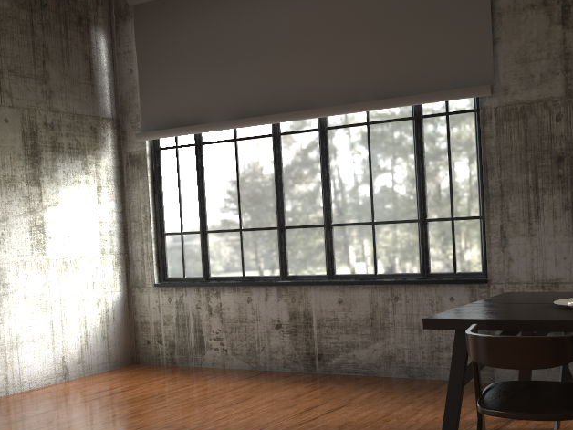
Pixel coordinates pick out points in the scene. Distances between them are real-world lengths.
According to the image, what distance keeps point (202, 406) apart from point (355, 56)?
12.5ft

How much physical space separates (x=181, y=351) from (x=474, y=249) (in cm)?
392

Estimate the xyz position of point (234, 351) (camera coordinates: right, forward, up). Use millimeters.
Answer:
(-592, 9335, -1568)

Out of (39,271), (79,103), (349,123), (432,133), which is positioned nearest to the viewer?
(432,133)

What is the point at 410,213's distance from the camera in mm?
8170

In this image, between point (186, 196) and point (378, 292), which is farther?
point (186, 196)

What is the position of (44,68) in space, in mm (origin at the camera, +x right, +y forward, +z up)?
(-2691, 9338, 1622)

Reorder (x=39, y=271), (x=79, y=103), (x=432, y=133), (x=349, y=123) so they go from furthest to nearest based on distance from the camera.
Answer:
(x=79, y=103) → (x=39, y=271) → (x=349, y=123) → (x=432, y=133)

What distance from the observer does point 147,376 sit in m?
9.23

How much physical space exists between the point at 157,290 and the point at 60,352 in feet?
4.44

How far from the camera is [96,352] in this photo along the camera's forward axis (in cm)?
970

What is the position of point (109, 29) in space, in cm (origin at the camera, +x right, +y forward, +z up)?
(-215, 1020, 226)

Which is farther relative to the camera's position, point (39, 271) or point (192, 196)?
point (192, 196)

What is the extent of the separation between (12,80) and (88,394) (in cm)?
345

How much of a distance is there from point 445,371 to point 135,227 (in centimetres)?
435

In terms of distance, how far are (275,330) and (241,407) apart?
180 cm

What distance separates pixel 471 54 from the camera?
7.63 m

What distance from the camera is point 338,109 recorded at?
8.33 metres

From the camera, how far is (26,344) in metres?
8.91

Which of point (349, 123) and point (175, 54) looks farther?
point (175, 54)

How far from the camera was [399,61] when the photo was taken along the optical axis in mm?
8061

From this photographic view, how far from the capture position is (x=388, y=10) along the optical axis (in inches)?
320

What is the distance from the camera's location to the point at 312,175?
8.82 m
